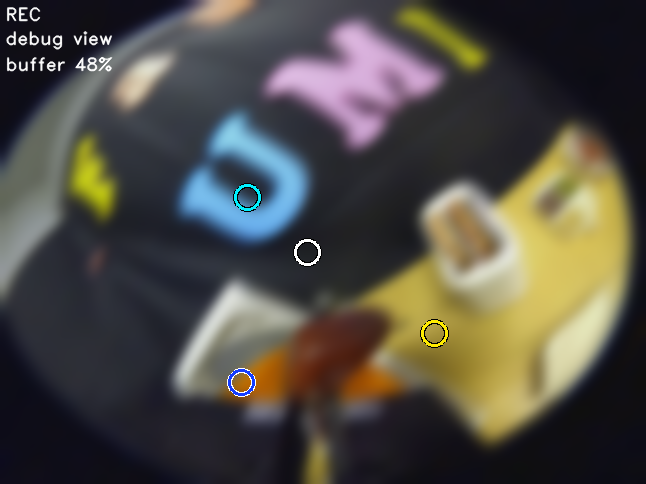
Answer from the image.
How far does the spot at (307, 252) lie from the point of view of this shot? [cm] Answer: Approximately 58 centimetres.
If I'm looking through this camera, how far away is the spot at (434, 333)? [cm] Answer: Approximately 38 centimetres.
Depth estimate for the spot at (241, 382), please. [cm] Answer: Approximately 8 centimetres.
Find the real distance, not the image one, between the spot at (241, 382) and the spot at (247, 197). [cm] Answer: Approximately 51 centimetres.
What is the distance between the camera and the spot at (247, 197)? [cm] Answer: Approximately 52 centimetres.
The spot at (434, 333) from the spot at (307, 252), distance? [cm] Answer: Approximately 40 centimetres.
